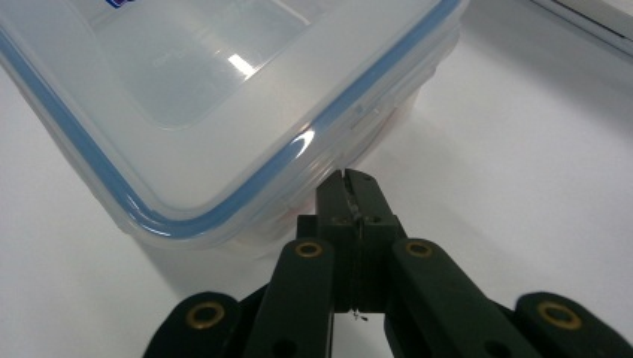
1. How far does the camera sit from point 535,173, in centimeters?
14.4 cm
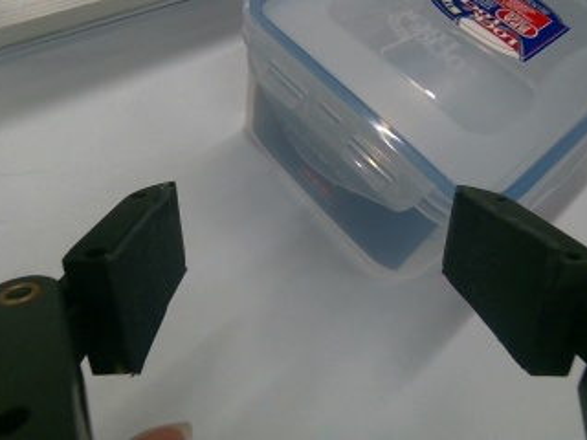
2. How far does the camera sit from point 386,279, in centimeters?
17.5 cm
